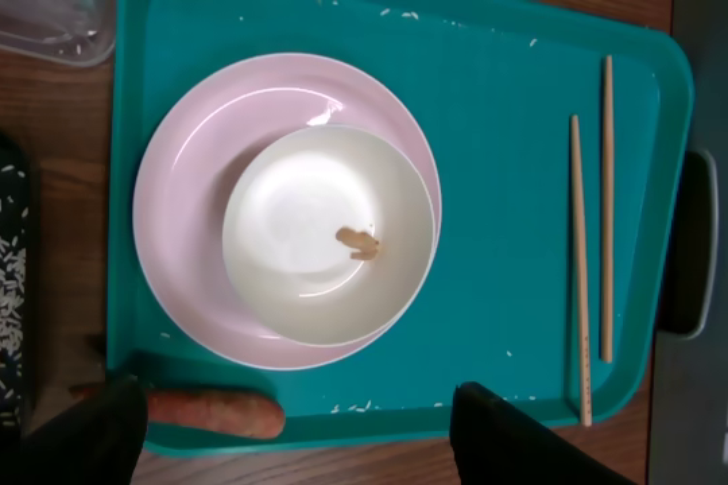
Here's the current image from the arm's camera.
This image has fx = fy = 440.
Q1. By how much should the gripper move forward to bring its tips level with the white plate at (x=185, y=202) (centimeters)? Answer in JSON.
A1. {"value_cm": 16.6}

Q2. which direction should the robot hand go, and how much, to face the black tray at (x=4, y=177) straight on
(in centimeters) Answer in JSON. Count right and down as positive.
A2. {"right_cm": -16.0, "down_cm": -0.1}

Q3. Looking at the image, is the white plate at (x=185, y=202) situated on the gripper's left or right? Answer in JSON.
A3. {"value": "left"}

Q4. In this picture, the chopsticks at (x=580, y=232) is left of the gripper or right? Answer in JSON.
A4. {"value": "right"}

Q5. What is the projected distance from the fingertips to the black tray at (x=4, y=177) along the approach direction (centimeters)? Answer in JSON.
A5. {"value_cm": 15.6}

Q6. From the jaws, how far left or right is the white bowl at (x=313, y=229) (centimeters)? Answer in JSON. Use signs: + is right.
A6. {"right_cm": 0.9}

